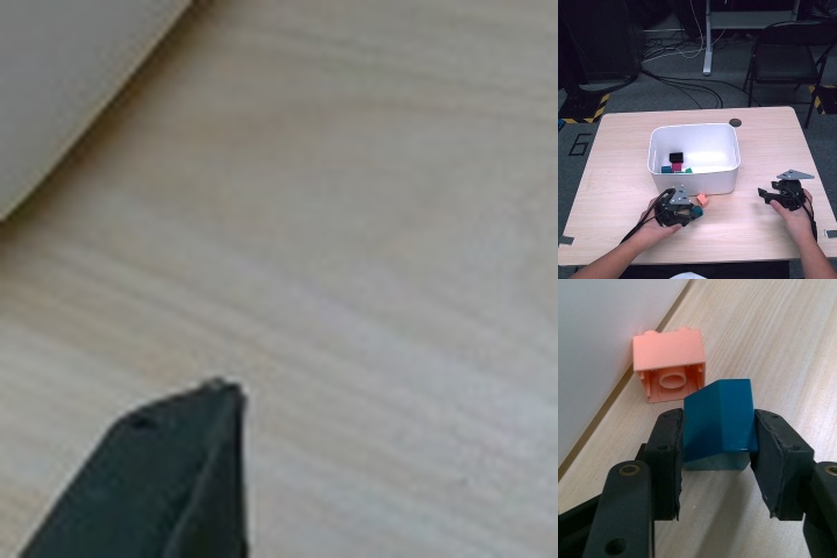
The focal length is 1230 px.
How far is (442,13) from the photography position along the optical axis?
0.654ft

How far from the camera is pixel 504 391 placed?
0.154m

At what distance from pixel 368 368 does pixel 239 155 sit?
46 mm

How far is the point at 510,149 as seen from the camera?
7.03 inches

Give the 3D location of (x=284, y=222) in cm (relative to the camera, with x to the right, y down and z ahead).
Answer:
(0.1, -0.8, 18.0)

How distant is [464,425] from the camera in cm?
15.2

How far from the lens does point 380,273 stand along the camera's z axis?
0.170m

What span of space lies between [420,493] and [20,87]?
7.6 cm

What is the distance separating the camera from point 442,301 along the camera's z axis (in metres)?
0.165

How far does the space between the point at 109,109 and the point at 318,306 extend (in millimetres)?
55

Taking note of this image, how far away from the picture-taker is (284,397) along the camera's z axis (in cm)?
16.1

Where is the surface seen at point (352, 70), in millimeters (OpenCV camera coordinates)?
(12, -32, 196)

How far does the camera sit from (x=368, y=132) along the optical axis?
0.613 ft

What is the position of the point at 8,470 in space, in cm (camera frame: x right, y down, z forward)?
(-3.5, 2.5, 16.4)

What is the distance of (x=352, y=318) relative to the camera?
166 millimetres
